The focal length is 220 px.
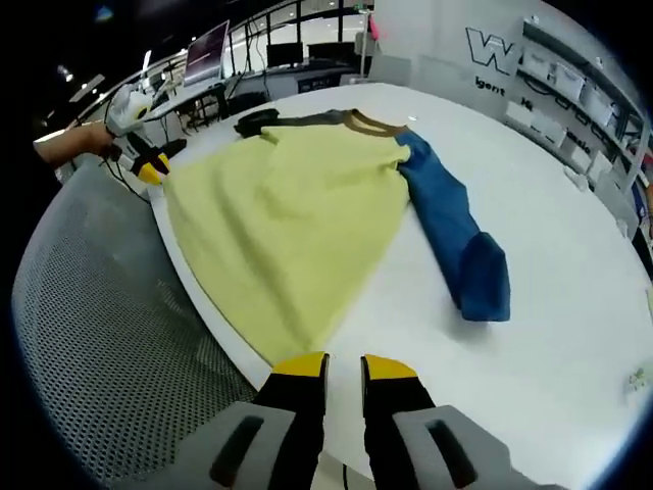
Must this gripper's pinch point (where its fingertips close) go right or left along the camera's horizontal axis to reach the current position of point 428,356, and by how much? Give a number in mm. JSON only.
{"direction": "right", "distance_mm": 54}

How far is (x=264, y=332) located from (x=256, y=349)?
1.5cm

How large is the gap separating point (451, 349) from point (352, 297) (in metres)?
0.089

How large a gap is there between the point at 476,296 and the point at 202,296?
22.7 centimetres

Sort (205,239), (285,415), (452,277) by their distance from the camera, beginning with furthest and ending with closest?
(205,239), (452,277), (285,415)

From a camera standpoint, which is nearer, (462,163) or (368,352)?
(368,352)

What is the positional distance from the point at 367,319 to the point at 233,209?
18.0 cm

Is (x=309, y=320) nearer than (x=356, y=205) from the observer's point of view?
Yes

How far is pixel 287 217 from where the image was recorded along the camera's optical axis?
21.3cm

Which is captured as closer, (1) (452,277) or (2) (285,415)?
(2) (285,415)

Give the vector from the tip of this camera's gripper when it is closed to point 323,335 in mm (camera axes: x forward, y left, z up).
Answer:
(17, 21, -1)

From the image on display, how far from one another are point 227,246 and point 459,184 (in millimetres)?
287

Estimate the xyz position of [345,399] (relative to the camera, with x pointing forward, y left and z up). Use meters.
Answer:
(0.120, -0.005, -0.095)

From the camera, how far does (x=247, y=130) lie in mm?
364

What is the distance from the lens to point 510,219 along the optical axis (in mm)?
226

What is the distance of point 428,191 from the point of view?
0.229 m

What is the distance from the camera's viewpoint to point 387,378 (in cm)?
7.9

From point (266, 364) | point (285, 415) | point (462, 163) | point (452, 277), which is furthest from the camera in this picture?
point (462, 163)

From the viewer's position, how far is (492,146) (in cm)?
39.6

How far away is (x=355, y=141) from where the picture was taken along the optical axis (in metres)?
0.330

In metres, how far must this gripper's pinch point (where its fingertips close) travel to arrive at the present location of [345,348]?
0.019

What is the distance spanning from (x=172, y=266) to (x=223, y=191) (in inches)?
4.44

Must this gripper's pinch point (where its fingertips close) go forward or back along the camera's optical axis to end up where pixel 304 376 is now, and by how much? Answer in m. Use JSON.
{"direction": "back", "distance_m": 0.047}

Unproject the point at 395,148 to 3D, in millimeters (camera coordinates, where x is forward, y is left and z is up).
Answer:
(303, -90, 168)

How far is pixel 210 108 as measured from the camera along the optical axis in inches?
114.08

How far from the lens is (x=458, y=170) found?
0.952 ft

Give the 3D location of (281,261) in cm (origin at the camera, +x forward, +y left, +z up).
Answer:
(17.6, 4.8, -0.6)
